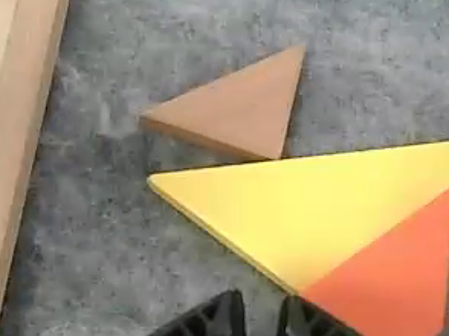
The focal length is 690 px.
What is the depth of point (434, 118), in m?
0.185
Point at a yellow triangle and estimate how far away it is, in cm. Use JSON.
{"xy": [319, 205], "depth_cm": 16.4}
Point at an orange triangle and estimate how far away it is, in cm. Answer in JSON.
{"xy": [396, 283], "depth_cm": 15.4}
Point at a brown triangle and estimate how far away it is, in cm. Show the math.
Location: (237, 113)
Opposite edges: (219, 78), (254, 160)
Span in pixels = sqrt((254 - 219)^2 + (160 - 78)^2) = 89 px
Actual span ≈ 2.2 cm
Distance from the camera = focal length * actual span / span in pixels = 690 * 2.2 / 89 = 17.1 cm
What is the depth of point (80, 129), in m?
0.170
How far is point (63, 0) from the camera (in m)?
0.173
